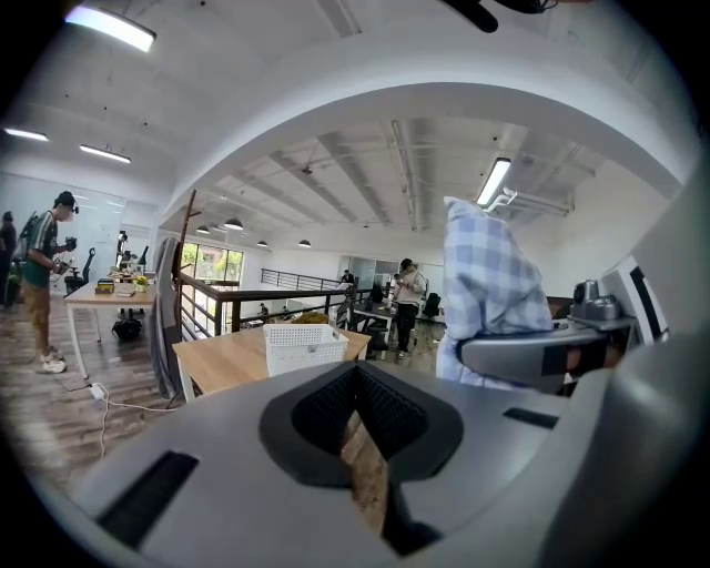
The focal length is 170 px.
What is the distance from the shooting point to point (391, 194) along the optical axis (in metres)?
4.181

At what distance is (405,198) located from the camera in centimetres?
374.5

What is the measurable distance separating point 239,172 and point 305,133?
4180mm

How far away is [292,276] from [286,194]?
3341mm

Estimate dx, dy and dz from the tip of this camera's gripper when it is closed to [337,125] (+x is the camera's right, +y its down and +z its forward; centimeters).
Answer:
(-10.4, -97.9, 67.2)

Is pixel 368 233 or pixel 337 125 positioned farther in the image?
pixel 368 233

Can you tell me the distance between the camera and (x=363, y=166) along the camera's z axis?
318.0 cm

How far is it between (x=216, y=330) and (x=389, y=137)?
3093 millimetres

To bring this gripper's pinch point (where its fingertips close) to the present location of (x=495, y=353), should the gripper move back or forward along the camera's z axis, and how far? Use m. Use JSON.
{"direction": "back", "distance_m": 0.019}

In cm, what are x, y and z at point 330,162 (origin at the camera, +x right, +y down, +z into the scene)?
(-47.2, -233.7, 287.7)

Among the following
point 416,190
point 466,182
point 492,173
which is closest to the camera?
point 492,173

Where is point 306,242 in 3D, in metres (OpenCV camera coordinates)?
(-1.885, -1.531, 6.433)

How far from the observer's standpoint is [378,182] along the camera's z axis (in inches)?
145.09

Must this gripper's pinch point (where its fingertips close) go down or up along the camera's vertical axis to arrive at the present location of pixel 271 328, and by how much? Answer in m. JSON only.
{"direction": "down", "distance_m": 0.182}

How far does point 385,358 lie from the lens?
2504 mm

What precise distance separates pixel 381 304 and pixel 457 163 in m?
2.950

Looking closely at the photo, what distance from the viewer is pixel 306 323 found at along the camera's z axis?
1343 mm

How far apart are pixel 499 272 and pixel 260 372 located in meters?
0.913

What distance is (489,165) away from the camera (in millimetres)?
1982

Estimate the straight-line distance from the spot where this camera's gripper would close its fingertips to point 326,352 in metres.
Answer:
0.626

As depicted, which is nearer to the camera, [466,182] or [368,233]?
[466,182]

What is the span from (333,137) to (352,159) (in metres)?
0.686

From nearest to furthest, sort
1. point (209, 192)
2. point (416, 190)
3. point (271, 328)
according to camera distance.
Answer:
1. point (271, 328)
2. point (416, 190)
3. point (209, 192)

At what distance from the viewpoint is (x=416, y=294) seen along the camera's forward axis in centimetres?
280.4

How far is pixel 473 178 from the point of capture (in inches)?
96.93

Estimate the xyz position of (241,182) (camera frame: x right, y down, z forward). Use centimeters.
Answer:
(-313.4, -273.9, 373.1)

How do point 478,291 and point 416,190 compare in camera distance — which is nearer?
point 478,291
